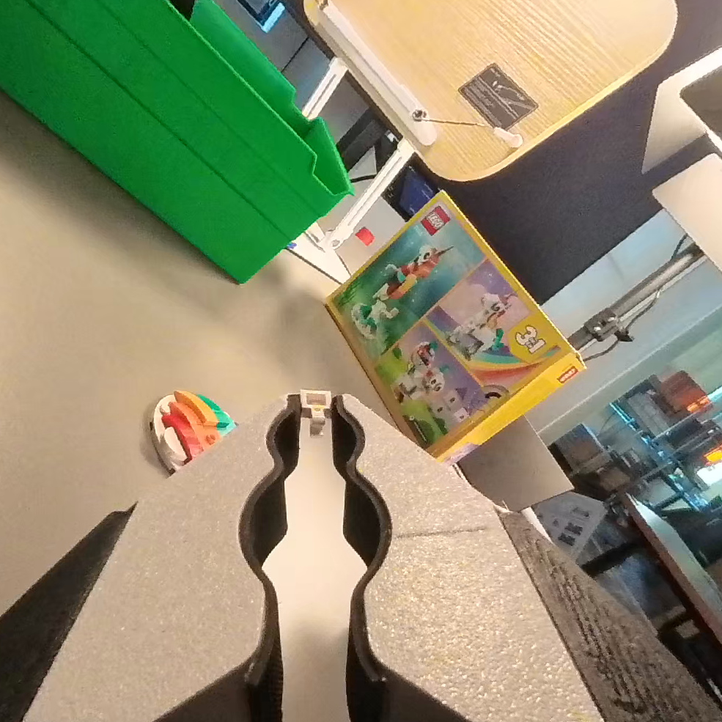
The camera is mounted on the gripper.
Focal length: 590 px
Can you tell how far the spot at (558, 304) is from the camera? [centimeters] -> 513.0
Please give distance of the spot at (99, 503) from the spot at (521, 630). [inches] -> 6.6
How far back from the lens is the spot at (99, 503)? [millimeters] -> 195
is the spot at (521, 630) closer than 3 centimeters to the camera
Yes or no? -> no
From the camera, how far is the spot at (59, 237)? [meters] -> 0.299
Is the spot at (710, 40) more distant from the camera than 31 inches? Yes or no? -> yes
